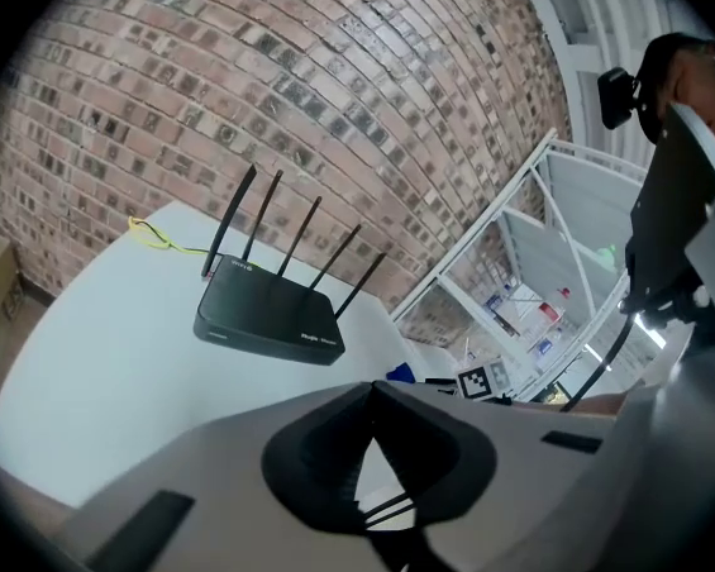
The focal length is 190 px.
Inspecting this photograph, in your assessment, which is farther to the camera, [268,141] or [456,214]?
[456,214]

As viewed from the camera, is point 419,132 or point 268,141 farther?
point 419,132

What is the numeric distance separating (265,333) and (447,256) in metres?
0.779

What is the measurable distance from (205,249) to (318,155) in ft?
1.228

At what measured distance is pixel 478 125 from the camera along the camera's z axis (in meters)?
0.510

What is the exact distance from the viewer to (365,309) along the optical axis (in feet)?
2.249

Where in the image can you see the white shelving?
(562,237)

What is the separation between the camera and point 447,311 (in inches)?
46.52

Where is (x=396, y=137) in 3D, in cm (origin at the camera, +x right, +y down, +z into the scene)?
(11.2, -45.4, 48.6)

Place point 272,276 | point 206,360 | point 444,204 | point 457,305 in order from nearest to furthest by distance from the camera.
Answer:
point 206,360, point 272,276, point 444,204, point 457,305

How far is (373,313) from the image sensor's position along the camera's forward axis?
2.325 feet

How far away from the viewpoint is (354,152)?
0.486m

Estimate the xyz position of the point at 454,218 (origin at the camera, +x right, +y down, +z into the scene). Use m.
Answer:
(0.417, -0.294, 0.736)

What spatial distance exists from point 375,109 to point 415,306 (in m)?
0.900

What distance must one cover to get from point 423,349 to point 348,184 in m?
1.073

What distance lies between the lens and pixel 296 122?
1.299ft

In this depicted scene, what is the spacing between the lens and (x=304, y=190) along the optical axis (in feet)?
1.678

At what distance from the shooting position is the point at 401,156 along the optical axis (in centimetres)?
52.7
